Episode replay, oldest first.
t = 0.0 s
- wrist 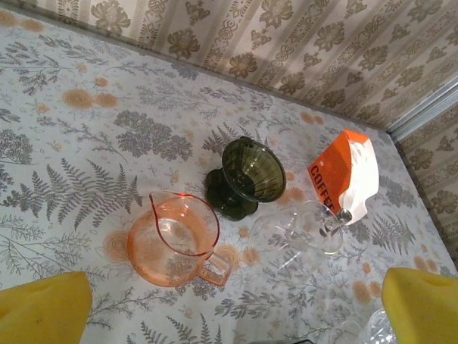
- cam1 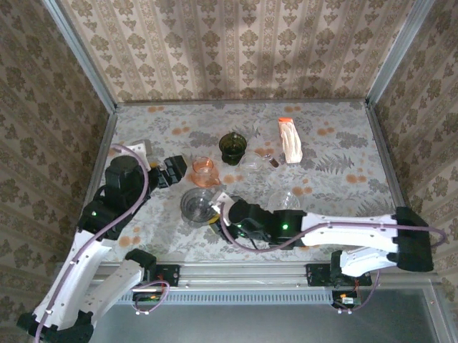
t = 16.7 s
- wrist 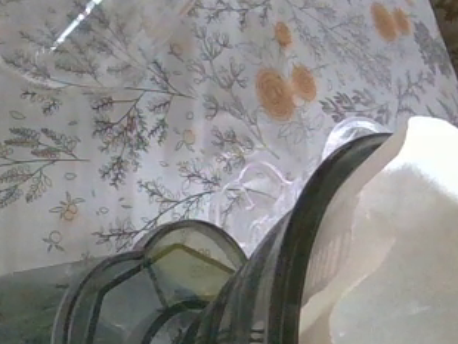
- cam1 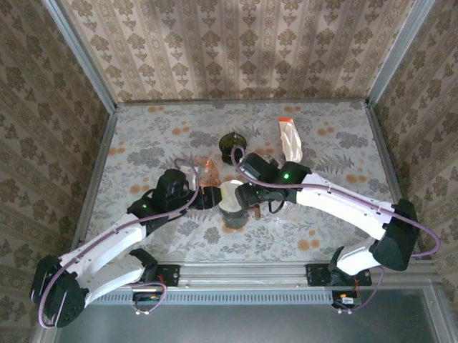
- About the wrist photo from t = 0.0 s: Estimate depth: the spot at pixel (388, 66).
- 0.722 m
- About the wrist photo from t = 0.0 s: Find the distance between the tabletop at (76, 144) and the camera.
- 0.407 m
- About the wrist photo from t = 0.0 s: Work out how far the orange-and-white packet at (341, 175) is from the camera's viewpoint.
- 0.518 m
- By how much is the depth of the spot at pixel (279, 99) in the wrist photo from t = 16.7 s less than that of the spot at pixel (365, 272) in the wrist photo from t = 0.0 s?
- 0.125 m
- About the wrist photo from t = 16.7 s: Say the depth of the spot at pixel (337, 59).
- 0.483 m
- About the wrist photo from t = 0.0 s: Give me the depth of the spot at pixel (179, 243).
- 0.400 m
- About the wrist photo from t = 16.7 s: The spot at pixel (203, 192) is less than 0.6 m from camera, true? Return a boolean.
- true
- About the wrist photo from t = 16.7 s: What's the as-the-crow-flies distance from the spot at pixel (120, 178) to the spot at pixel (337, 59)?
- 0.260 m
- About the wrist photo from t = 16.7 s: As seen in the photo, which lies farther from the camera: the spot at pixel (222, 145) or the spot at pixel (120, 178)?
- the spot at pixel (222, 145)
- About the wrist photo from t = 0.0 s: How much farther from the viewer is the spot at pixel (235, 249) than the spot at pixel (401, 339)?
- 0.352 m
